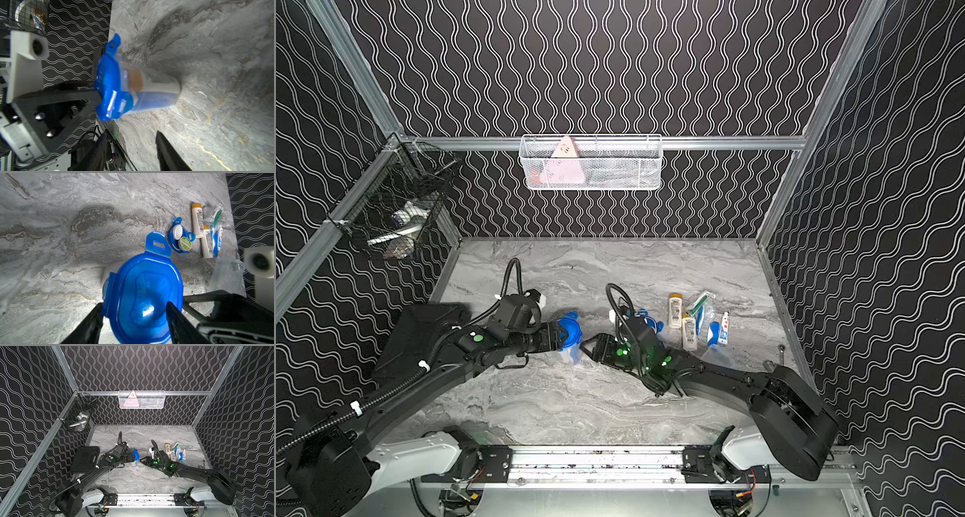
Judging by eye, the toothbrush packet at (214, 215) is 14.2 inches from the camera.
The toothbrush packet at (214, 215) lies at a distance from the spot at (68, 266) of about 19.3 inches.
The camera is separated from the spot at (28, 183) by 6.6 inches.
